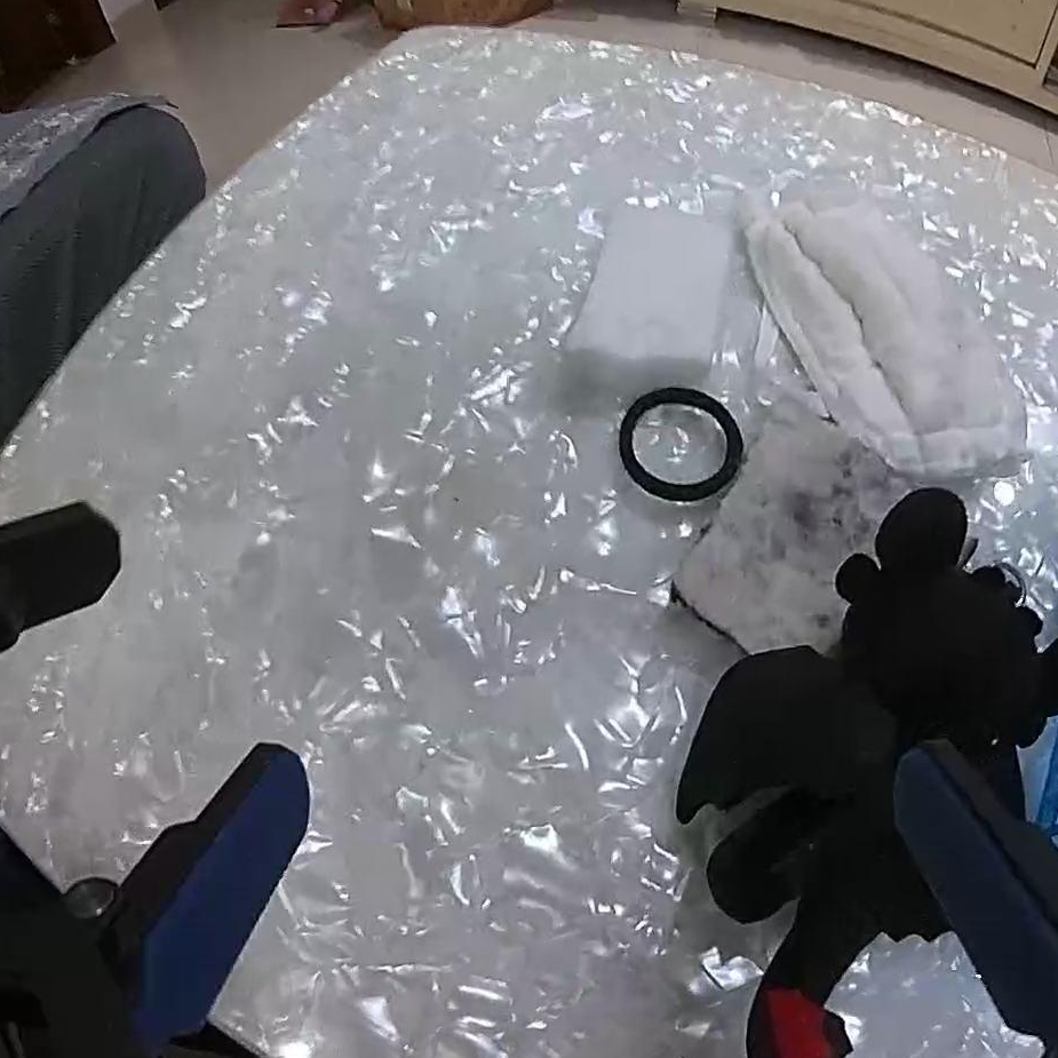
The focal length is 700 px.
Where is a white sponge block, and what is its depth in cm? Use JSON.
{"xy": [646, 325], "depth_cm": 24.3}
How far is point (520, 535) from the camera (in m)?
0.229
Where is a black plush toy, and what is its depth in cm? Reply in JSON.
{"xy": [805, 733], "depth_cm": 15.4}
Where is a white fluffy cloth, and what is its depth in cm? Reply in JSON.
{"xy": [900, 362], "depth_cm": 23.0}
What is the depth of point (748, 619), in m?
0.206
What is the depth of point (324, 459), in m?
0.245
